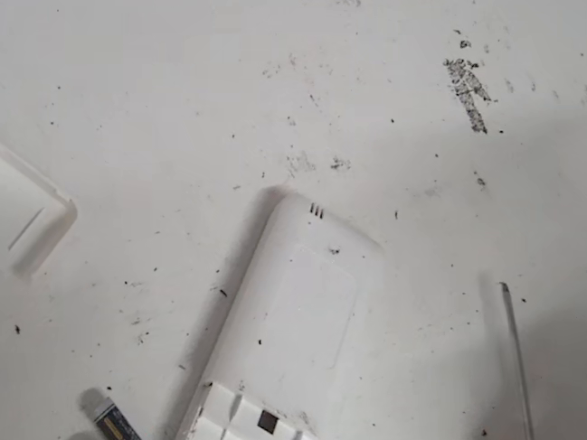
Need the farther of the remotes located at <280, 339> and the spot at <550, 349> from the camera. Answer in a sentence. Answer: Of the remotes located at <280, 339> and the spot at <550, 349>, the one with the larger depth is the spot at <550, 349>.
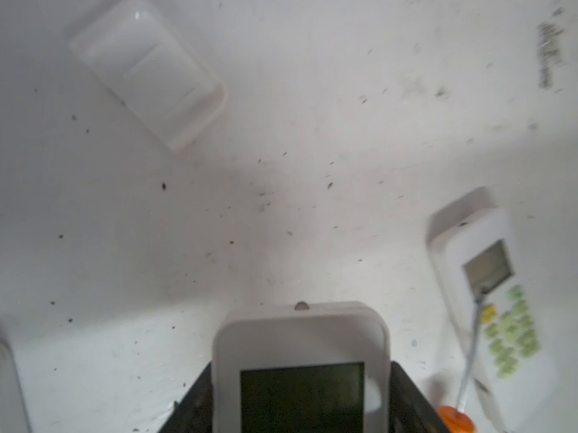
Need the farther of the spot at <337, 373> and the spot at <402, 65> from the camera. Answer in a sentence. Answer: Of the spot at <337, 373> and the spot at <402, 65>, the one with the larger depth is the spot at <402, 65>.
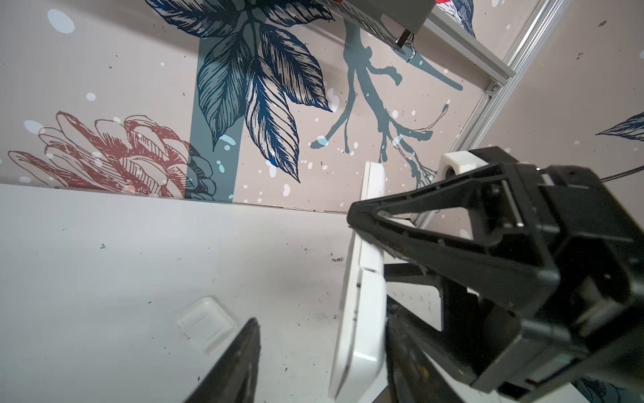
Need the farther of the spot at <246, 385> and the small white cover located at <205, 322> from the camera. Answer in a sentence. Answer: Of the spot at <246, 385> and the small white cover located at <205, 322>, the one with the larger depth is the small white cover located at <205, 322>.
